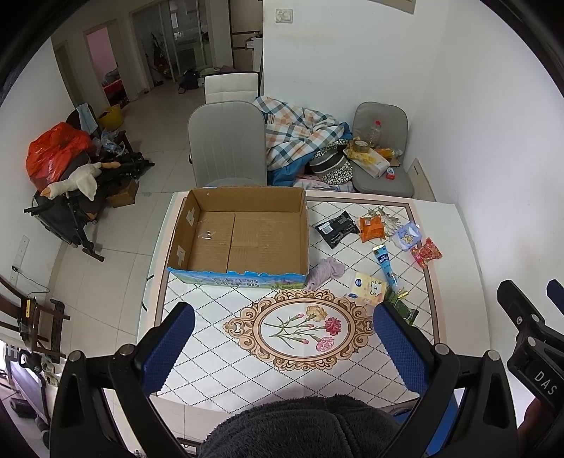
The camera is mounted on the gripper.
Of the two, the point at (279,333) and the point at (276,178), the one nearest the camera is the point at (279,333).
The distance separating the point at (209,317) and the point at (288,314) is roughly 20.2 centimetres.
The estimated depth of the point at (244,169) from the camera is 104.6 centimetres.
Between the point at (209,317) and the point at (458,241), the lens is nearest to the point at (209,317).
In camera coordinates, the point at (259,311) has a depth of 52.2 centimetres.
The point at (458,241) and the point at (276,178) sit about 94.3 centimetres from each other.
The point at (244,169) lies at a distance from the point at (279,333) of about 82.3 centimetres.
